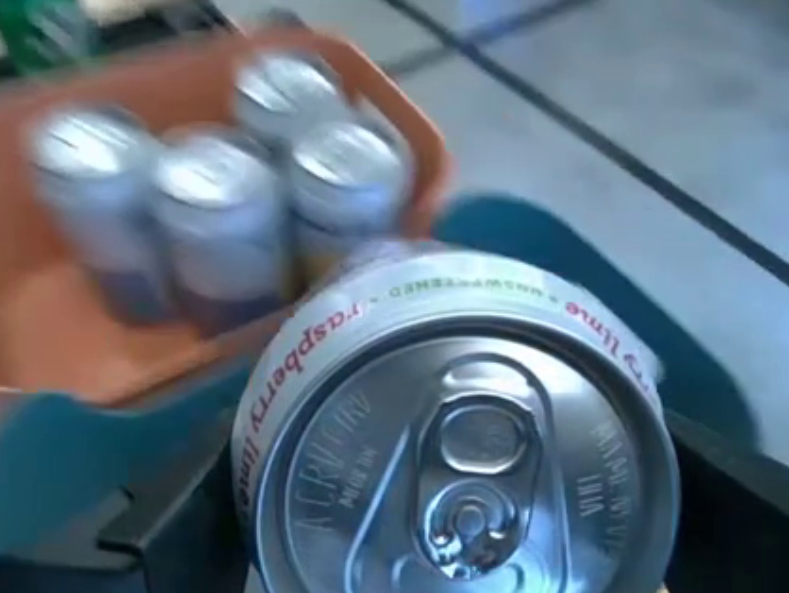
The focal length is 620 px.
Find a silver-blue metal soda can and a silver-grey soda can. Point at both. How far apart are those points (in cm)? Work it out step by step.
Silver-blue metal soda can: pixel (91, 142), depth ≈ 30.5 cm
Silver-grey soda can: pixel (218, 195), depth ≈ 29.7 cm
Difference across the image ≈ 7.1 cm
Depth difference = 30.5 - 29.7 = 0.8 cm
Distance = √(difference across the image² + depth difference²) = √(7.1² + 0.8²) = 7.1 cm
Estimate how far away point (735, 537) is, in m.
0.080
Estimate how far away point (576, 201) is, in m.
1.715
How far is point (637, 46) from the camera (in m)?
2.207
